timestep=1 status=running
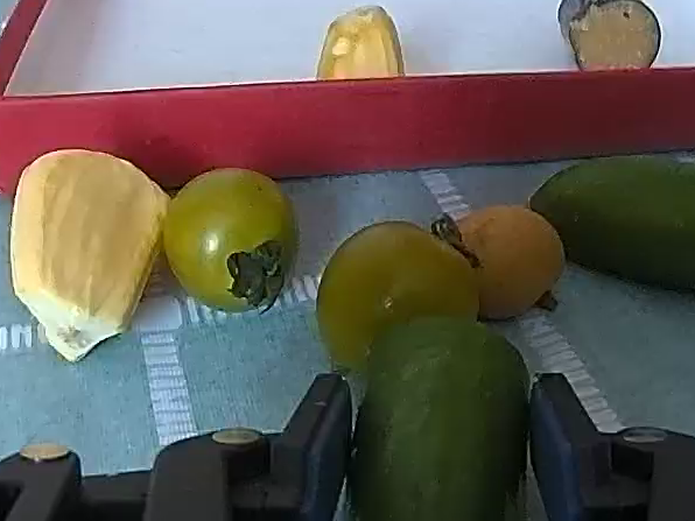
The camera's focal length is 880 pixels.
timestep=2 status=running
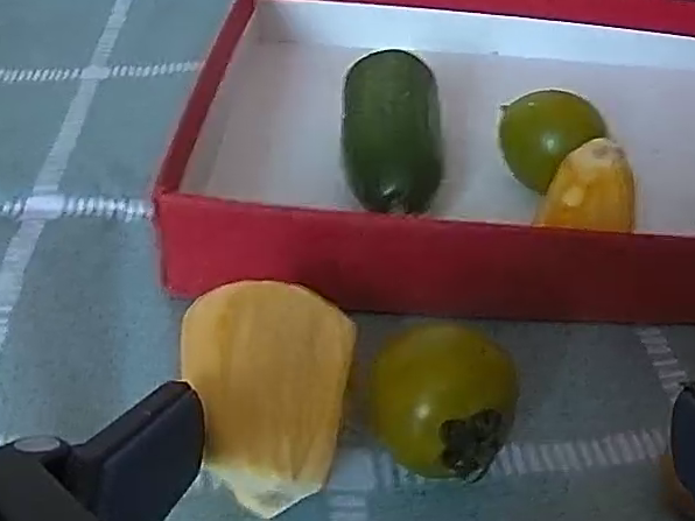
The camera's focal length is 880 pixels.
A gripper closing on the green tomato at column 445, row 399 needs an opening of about three centimetres.
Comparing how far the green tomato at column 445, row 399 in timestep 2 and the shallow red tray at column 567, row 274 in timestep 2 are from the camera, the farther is the shallow red tray.
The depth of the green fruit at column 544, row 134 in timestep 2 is twenty-eight centimetres.
